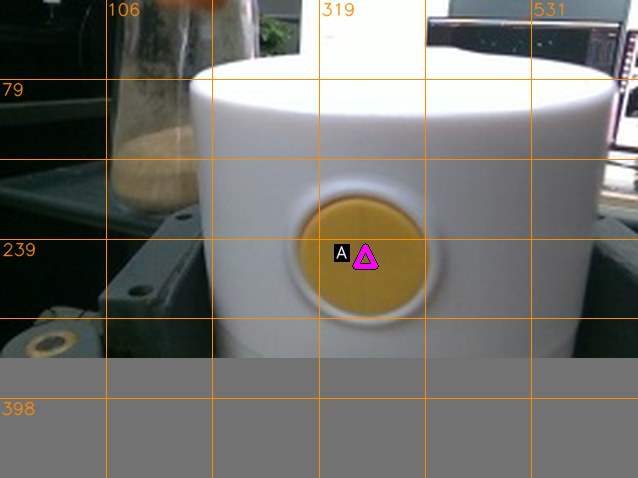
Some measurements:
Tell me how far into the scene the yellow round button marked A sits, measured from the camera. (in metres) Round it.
Around 0.06 m

